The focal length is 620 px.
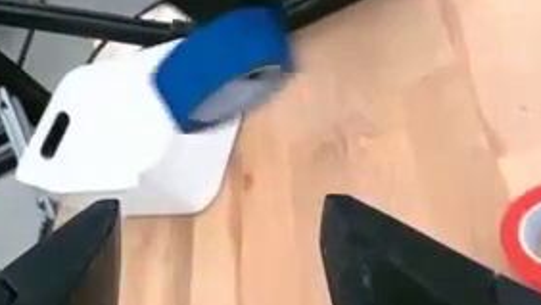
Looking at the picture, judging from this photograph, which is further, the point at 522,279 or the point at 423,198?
the point at 423,198

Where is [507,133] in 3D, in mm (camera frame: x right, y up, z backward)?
(147, 13, -428)

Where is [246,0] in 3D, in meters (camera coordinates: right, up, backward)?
(-0.011, 0.066, -0.271)

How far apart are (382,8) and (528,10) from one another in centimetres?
12.1

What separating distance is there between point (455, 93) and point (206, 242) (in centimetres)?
21.9

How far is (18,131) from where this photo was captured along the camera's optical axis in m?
0.638

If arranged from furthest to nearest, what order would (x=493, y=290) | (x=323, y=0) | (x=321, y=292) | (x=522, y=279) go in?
1. (x=323, y=0)
2. (x=321, y=292)
3. (x=522, y=279)
4. (x=493, y=290)

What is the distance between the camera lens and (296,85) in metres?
0.562

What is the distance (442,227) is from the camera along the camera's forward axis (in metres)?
0.414

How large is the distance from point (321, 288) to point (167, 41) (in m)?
0.300

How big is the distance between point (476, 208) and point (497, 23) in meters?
0.153

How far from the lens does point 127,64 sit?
597 millimetres

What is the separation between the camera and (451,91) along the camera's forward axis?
47.0cm

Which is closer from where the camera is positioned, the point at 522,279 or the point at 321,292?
the point at 522,279

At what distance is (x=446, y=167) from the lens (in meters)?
0.436

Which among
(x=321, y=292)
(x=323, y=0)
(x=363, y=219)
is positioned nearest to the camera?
(x=363, y=219)

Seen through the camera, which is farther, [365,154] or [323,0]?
[323,0]

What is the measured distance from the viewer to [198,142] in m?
0.510

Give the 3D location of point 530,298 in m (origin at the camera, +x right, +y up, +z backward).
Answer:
(0.028, -0.016, -0.075)

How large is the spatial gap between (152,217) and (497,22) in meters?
0.321

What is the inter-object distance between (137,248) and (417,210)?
0.246 m

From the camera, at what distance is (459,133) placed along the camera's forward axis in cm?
44.7

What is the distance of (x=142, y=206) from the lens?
0.540 m
